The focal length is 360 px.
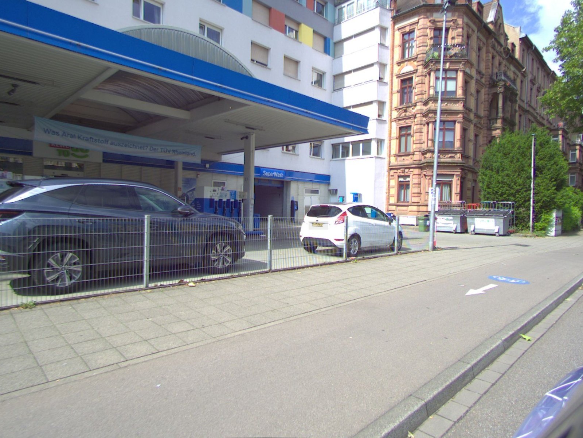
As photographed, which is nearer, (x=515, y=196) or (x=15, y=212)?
(x=15, y=212)

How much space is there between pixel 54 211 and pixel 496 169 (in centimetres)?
2642

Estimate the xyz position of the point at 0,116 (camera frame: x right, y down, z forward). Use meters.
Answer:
(-11.27, -3.79, 13.22)

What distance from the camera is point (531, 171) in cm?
2165

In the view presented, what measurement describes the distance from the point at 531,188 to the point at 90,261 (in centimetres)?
2429

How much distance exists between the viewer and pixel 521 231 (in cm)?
2247

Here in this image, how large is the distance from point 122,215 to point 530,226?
24.3m

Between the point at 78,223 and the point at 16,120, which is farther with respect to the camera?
the point at 16,120

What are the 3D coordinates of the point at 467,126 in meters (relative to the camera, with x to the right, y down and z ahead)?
(13.48, -6.83, 28.73)

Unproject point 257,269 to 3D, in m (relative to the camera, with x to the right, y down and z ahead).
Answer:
(-0.68, 0.96, 7.08)

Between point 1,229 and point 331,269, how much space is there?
18.1 feet

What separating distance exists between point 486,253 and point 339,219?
5.44 metres

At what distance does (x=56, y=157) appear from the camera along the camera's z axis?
1625 cm

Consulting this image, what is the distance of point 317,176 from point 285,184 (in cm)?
333

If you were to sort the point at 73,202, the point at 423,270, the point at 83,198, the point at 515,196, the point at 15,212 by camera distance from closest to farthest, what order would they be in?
the point at 15,212, the point at 73,202, the point at 83,198, the point at 423,270, the point at 515,196

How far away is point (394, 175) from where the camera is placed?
28.8 metres

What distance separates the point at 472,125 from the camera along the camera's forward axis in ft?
96.0

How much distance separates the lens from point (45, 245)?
4938mm

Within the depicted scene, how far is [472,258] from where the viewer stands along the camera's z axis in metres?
10.5

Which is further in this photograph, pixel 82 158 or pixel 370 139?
pixel 370 139

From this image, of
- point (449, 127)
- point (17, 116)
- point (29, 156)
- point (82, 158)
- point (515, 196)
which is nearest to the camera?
point (17, 116)

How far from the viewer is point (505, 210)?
21.5 metres

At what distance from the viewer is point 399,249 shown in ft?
36.9
